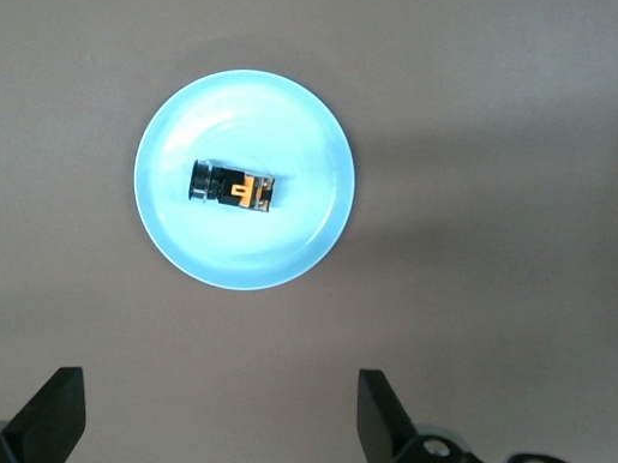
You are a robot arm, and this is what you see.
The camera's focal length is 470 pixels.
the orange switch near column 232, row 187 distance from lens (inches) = 14.7
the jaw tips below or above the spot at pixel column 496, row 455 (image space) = above
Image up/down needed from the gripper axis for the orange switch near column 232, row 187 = up
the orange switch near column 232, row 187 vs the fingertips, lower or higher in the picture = higher
